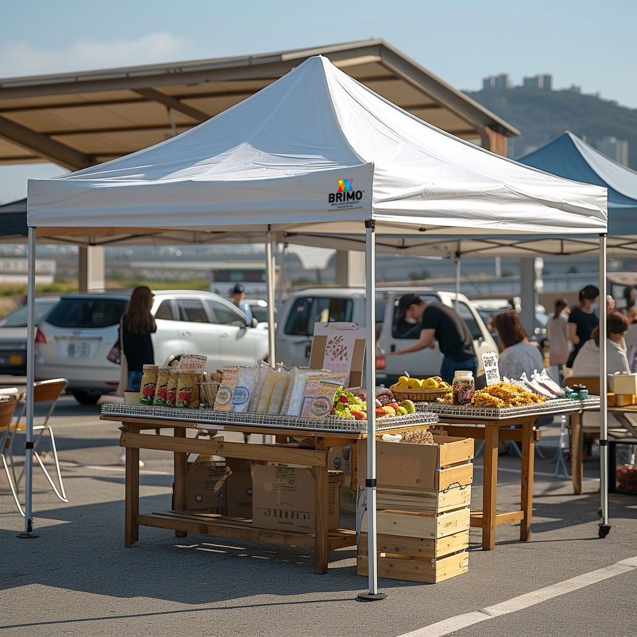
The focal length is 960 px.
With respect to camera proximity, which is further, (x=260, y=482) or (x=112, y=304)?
(x=112, y=304)

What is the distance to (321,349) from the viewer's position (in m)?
7.66

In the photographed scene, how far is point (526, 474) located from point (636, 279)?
214ft

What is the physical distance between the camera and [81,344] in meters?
14.5

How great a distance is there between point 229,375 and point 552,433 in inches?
319

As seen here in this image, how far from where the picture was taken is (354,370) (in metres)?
7.60

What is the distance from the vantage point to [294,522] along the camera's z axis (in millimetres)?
6586

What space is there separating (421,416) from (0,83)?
1043 centimetres

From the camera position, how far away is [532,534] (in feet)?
24.4

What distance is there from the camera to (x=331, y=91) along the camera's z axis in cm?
728

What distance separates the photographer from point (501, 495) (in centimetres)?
897

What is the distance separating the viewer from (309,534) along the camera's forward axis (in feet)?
21.3

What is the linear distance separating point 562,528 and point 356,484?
1.68 metres

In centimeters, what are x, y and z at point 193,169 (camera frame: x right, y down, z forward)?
(-87, -103, 665)

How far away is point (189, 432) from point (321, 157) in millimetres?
5313

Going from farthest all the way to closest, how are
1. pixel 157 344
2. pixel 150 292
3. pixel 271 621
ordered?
pixel 157 344, pixel 150 292, pixel 271 621

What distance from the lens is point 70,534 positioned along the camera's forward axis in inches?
289

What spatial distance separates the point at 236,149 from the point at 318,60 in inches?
52.3

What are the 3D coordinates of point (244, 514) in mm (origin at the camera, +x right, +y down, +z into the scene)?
(-580, 1531, 7473)

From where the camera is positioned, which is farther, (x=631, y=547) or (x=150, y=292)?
(x=150, y=292)

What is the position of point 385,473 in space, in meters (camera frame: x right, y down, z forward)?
(0.43, 0.98, 6.08)

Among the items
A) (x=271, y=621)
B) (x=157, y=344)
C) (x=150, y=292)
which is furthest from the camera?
(x=157, y=344)
